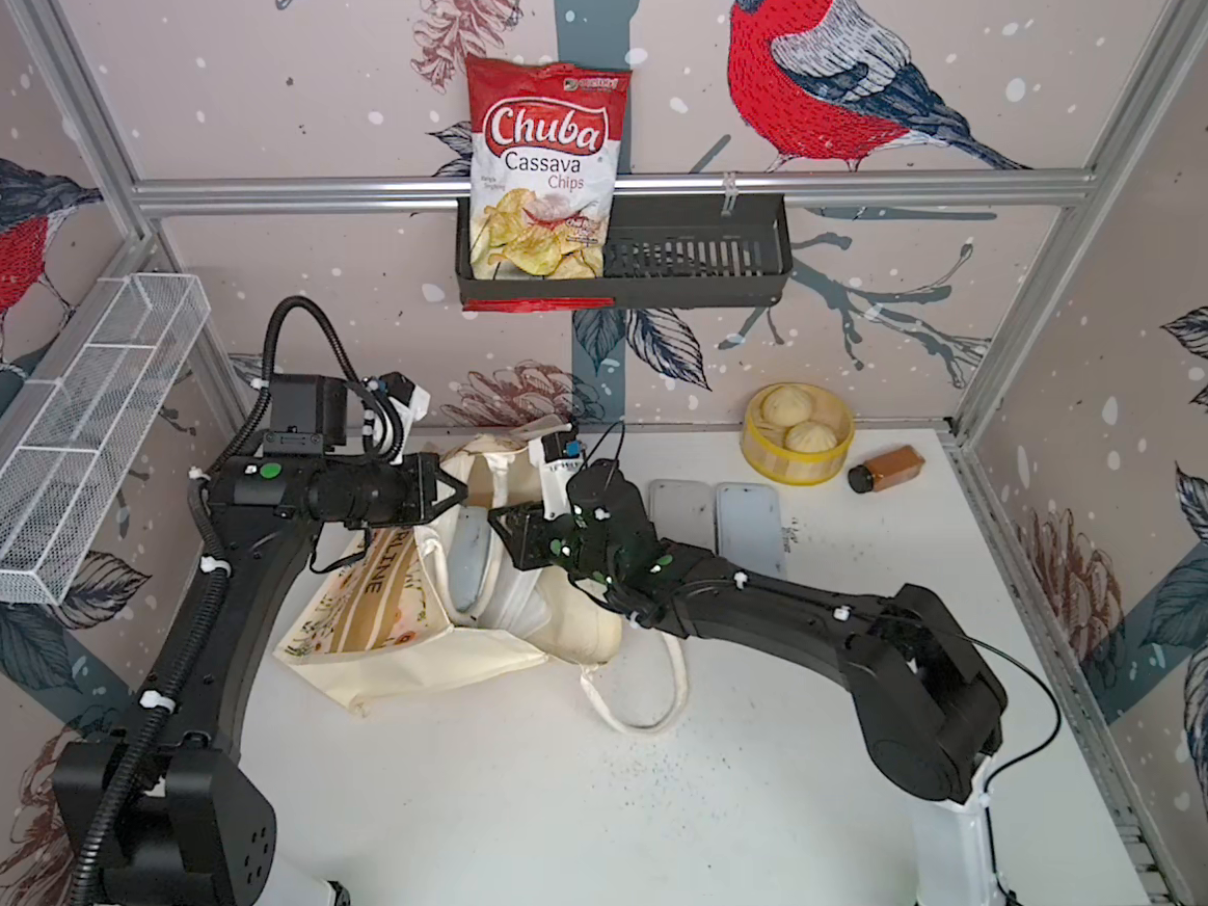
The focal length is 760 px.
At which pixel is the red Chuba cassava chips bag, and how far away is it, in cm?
(549, 138), 84.4 cm
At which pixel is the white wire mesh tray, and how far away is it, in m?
(25, 541), 0.707 m
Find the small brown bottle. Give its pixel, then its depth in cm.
(903, 465), 114.0 cm
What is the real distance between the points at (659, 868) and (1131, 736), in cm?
61.0
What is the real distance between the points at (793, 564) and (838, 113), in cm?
57.3
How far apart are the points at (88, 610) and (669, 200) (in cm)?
84.2
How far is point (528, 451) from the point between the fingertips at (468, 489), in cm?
7.7
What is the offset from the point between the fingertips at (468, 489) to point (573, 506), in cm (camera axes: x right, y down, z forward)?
11.0, 1.6, -9.3
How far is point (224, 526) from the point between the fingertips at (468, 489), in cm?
29.8
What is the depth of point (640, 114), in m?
0.91
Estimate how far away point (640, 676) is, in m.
0.96
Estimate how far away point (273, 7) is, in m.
0.82
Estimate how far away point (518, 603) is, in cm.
91.2
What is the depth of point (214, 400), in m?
1.19
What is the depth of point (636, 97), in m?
0.89
